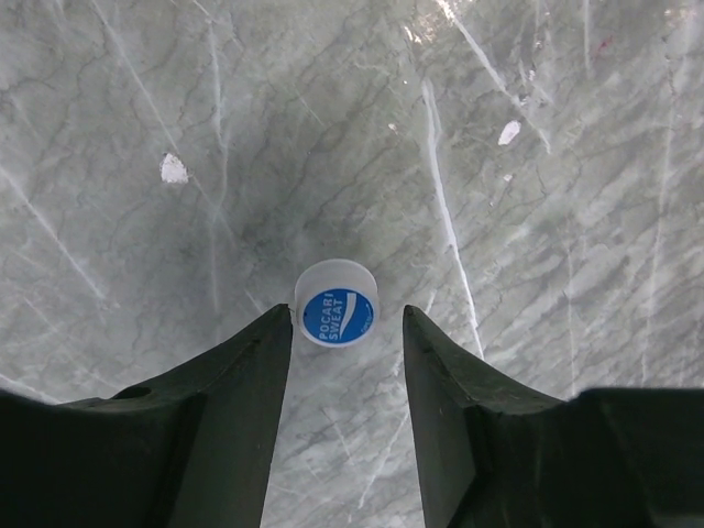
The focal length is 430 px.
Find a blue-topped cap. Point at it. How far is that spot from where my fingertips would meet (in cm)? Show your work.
Where the fingertips would meet: at (344, 315), depth ≈ 14.9 cm
Blue-topped cap: at (337, 301), depth ≈ 14.6 cm
Forward = object depth - fingertip depth = 14.6 - 14.9 = -0.3 cm
Right of the fingertips ≈ -0.2 cm
Down from the fingertips ≈ -0.5 cm
Distance = √(forward² + right² + down²) = √((-0.3)² + (-0.2)² + (-0.5)²) = 0.6 cm
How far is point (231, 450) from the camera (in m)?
0.08
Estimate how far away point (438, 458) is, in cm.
7.6
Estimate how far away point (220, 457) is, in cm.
7.7
